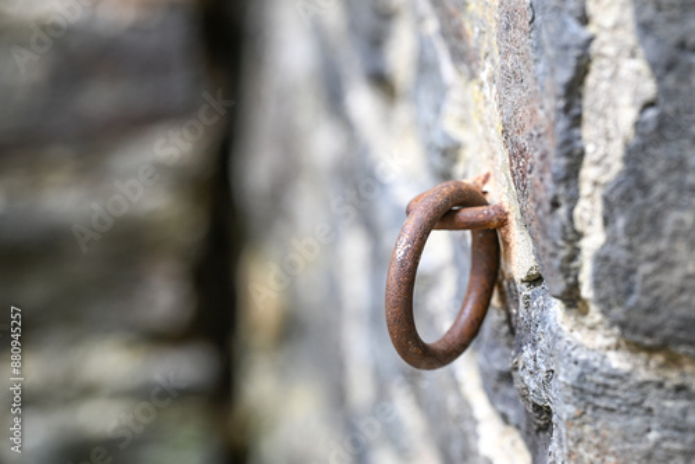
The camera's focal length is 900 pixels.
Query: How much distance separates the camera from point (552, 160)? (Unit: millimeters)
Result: around 309mm
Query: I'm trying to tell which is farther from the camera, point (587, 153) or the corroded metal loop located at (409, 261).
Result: the corroded metal loop located at (409, 261)
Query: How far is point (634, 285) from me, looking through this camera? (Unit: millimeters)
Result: around 295mm
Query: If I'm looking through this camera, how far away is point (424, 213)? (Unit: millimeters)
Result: around 355mm
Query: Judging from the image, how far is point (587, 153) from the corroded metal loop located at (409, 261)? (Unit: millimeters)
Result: around 86mm
